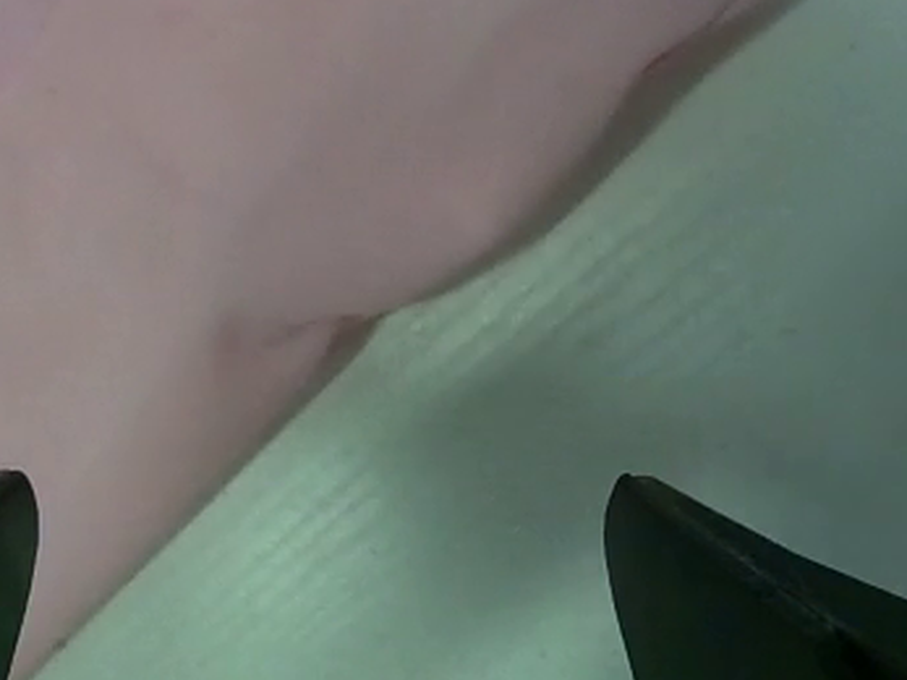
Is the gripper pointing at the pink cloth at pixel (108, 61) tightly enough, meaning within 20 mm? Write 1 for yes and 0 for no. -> 0
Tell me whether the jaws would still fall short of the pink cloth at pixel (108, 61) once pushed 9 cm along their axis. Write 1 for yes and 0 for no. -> 1
